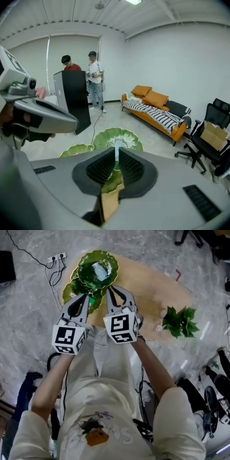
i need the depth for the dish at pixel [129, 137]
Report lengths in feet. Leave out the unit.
0.8

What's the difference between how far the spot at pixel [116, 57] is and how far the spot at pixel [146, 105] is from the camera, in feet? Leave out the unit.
1.8

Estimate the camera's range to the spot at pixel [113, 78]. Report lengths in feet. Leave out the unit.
8.3

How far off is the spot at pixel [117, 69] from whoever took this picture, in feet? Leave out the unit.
7.9

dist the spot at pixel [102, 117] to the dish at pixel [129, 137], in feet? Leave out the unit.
5.3

